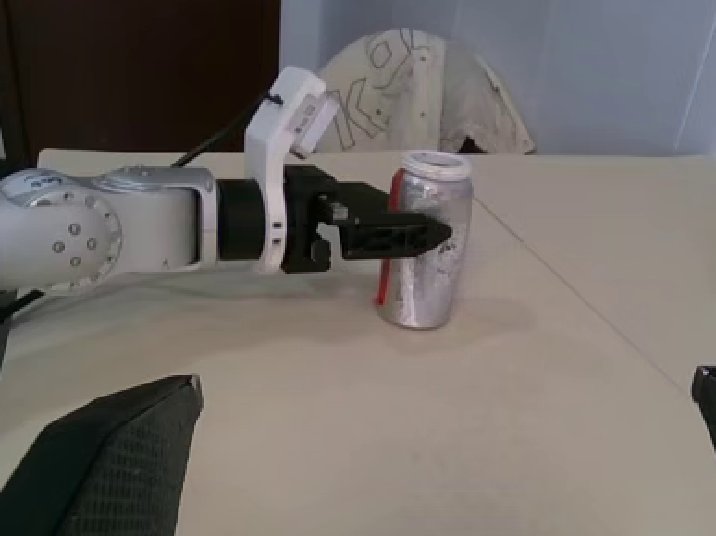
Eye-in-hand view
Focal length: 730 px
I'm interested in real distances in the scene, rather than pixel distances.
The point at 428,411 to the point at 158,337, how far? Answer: 6.6 inches.
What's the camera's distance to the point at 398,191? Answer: 17.5 inches.
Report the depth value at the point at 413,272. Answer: 17.8 inches.
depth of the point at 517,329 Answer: 19.4 inches.
